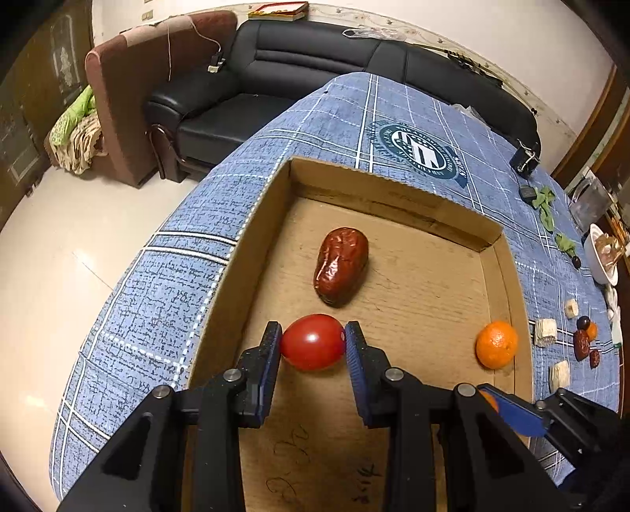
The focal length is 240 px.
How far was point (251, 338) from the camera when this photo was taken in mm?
133

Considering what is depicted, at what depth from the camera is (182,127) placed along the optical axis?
86.1 cm

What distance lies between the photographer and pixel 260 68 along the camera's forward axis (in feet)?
3.175

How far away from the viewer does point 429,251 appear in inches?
7.45

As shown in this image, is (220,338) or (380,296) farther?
(380,296)

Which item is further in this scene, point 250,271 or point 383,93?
point 383,93

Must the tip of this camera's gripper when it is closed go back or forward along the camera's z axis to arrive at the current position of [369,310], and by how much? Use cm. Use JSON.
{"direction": "forward", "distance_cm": 2.2}

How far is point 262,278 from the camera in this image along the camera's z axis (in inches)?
6.04

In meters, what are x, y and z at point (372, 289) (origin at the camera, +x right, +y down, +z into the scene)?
(0.040, 0.017, 0.161)

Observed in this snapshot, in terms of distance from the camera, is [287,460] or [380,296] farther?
[380,296]

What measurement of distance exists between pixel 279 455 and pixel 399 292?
0.431ft

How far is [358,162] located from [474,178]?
7.72 inches

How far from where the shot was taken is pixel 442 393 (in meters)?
0.068

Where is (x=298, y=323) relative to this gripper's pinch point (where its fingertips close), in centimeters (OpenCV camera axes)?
(-0.7, -0.6, -1.3)

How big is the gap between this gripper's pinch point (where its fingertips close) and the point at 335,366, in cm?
2.7

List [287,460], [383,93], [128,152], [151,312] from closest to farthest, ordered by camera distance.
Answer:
1. [287,460]
2. [151,312]
3. [383,93]
4. [128,152]

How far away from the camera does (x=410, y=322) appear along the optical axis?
15.2 cm

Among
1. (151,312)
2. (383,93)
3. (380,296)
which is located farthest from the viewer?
(383,93)

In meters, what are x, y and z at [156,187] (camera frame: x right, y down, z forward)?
(-0.931, -0.458, 1.163)

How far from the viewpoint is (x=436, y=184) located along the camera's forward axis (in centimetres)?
24.5

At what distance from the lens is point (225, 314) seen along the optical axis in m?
0.115

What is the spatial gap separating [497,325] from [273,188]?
186mm

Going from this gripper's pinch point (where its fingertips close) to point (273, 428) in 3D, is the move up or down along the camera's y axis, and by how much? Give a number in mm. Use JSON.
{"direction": "down", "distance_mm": 54}

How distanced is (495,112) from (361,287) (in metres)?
1.367

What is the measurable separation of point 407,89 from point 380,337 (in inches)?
22.18

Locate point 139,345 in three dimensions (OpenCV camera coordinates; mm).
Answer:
(-105, 48, 112)

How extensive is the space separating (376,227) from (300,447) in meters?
0.167
